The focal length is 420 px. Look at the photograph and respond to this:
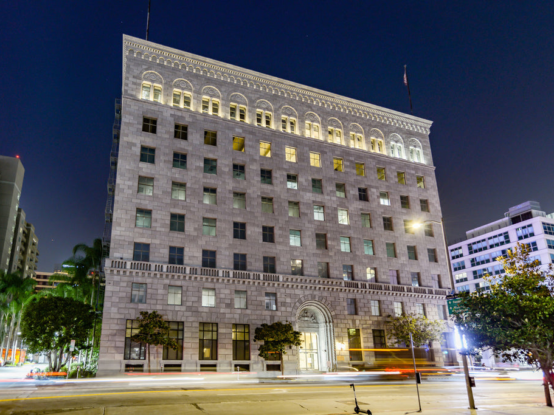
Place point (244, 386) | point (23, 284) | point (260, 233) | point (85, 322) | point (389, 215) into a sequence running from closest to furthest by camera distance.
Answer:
1. point (244, 386)
2. point (85, 322)
3. point (260, 233)
4. point (389, 215)
5. point (23, 284)

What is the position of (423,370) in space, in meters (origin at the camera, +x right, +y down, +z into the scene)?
(16.03, 17.82, 45.60)

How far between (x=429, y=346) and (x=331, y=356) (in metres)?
14.1

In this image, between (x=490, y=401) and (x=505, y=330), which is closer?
(x=505, y=330)

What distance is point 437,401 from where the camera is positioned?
22.5m

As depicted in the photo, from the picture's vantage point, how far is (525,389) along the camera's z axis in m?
30.5

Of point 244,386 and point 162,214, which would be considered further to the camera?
point 162,214

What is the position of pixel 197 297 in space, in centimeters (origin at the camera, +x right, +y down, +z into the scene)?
(-793, 903, 4249)

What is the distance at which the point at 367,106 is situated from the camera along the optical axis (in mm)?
61211

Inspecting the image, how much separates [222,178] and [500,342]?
34710 mm

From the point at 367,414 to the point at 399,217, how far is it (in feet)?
143

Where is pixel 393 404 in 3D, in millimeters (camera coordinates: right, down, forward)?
(5762, 9751, 20611)

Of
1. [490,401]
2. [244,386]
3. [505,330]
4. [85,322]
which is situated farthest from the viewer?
[85,322]

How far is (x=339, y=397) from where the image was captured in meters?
22.9

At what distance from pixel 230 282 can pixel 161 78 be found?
2505 centimetres

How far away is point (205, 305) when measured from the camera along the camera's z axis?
42723mm

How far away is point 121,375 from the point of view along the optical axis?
3649 centimetres

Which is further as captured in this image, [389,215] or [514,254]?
[389,215]

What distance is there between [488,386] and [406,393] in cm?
1101

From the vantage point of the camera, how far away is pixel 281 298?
4647cm

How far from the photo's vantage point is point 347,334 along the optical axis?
159 ft

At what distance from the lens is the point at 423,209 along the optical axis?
6039 centimetres

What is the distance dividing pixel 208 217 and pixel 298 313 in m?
14.7
